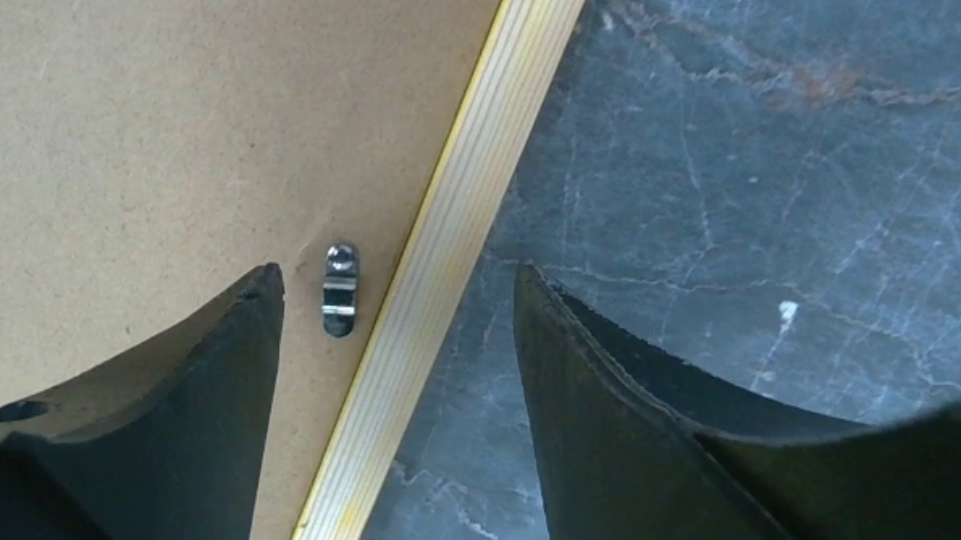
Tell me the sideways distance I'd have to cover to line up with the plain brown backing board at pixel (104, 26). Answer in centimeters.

left 6.4cm

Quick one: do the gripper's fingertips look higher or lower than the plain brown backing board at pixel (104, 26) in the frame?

lower

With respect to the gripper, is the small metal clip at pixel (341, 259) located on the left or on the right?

left

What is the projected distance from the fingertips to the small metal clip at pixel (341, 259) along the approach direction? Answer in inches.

0.4in

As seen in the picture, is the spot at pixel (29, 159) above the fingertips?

yes

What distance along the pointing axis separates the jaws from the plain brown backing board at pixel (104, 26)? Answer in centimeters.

4.4cm

